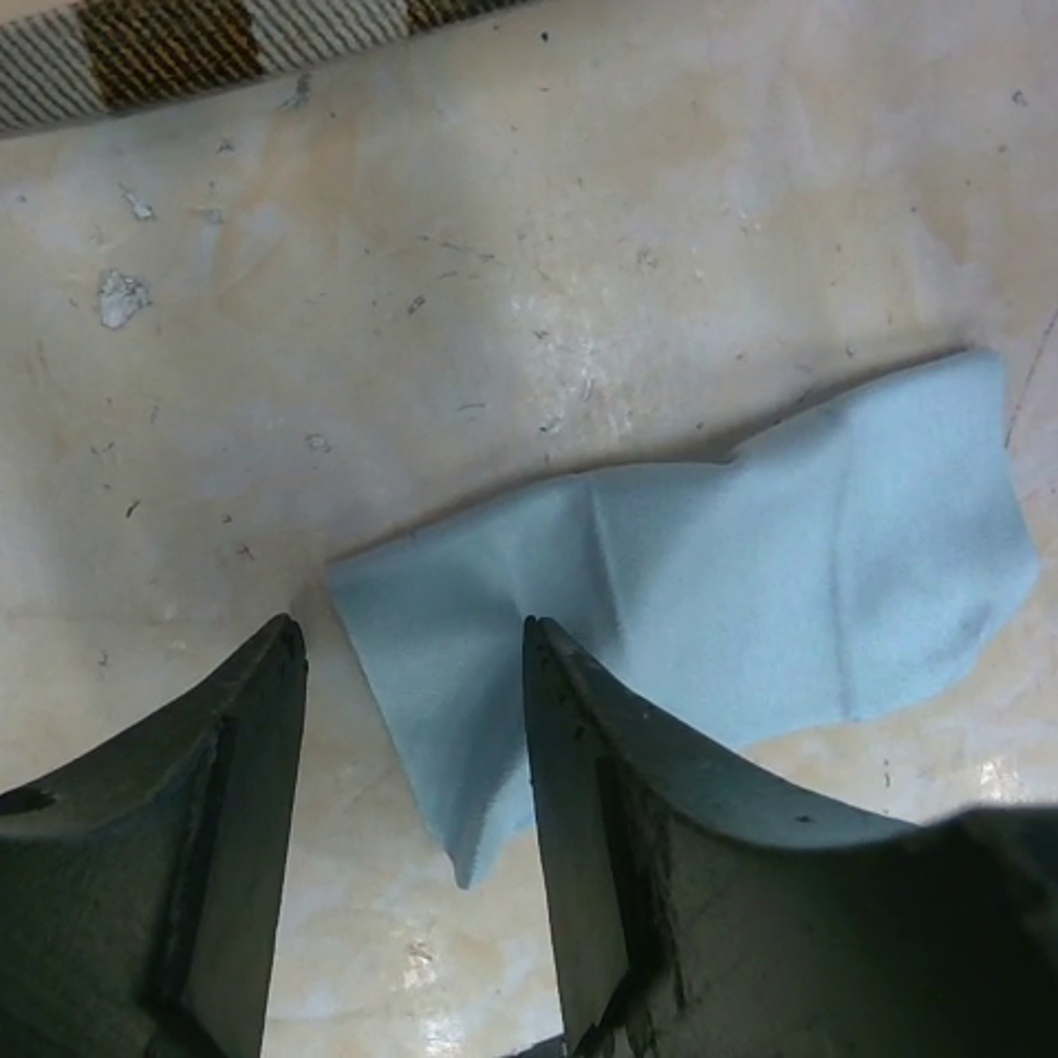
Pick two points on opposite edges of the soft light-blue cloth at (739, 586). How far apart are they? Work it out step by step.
Actual span ≈ 13.0 cm
Endpoints: (390, 729), (1008, 477)
Span in the image = √((1008 − 390)² + (729 − 477)²) = 667 px
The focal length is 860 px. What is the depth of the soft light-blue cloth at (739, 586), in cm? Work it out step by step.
Depth = focal length × actual span / span in the image = 860 × 13.0 / 667 = 16.8 cm
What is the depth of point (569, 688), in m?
0.110
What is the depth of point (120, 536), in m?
0.145
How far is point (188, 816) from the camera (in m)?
0.078
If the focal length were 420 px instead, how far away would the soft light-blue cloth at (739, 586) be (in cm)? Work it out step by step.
Depth = focal length × actual span / span in the image = 420 × 13.0 / 667 = 8.2 cm
